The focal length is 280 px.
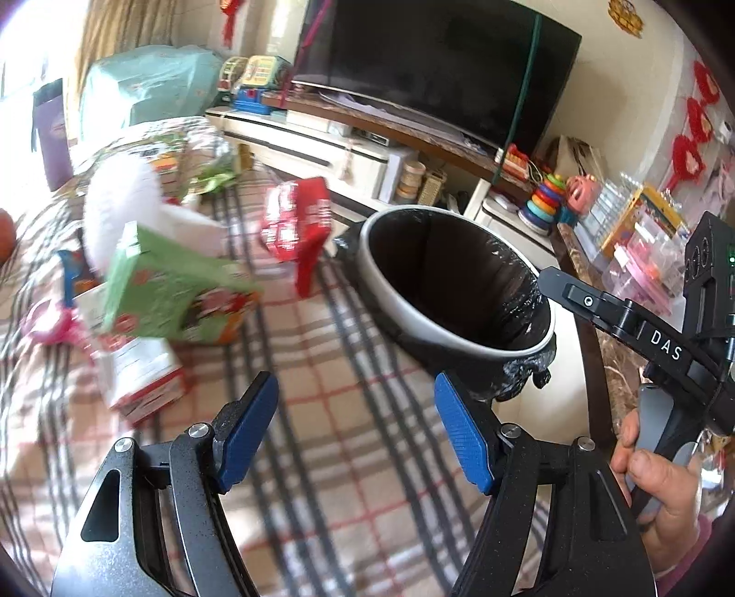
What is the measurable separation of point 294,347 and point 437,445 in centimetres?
11.1

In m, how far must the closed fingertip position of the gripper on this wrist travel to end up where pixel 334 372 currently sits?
0.05

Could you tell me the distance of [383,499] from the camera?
12.8 cm

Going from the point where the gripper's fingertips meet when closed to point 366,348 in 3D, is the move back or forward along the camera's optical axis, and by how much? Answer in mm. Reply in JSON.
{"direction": "forward", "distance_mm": 56}

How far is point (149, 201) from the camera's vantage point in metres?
0.15

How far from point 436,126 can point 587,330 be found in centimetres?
102.5

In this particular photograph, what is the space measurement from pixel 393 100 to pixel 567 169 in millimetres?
817

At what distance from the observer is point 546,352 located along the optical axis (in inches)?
7.46

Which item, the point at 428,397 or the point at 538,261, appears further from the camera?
the point at 538,261

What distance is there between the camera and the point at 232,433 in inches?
2.87

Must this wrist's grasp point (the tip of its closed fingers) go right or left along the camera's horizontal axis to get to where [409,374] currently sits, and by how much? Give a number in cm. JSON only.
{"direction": "right", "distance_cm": 3.8}

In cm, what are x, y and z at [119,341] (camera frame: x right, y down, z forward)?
(-13.0, 2.2, 11.6)

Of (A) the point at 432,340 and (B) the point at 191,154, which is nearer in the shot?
(A) the point at 432,340

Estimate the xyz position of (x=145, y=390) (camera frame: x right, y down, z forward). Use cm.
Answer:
(-10.4, 4.4, 10.9)

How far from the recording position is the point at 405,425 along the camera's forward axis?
0.16 meters

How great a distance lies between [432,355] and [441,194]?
115.5 cm

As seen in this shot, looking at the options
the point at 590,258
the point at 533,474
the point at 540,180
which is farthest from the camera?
the point at 540,180

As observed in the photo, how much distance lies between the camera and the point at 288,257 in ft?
0.56

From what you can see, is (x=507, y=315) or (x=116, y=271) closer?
(x=116, y=271)

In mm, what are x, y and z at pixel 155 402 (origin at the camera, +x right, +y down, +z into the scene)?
(-108, 54, 120)

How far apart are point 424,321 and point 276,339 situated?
0.10 m

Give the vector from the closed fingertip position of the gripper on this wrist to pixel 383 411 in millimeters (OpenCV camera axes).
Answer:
(18, 31, 33)

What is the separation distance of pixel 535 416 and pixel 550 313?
1.437ft

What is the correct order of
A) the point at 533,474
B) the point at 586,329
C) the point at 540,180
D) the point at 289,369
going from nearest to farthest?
1. the point at 533,474
2. the point at 289,369
3. the point at 586,329
4. the point at 540,180

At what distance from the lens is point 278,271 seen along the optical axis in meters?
0.22

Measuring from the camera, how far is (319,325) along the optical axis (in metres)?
0.19

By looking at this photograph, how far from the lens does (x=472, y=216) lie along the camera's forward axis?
1.05 meters
